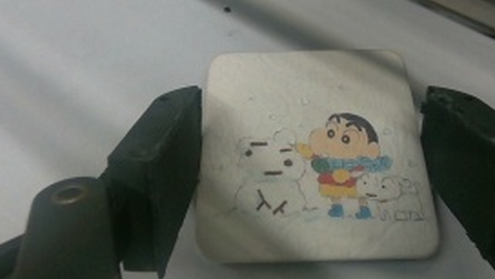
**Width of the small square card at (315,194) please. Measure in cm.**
4.8 centimetres.

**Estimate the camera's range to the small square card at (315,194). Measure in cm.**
8.3 centimetres.

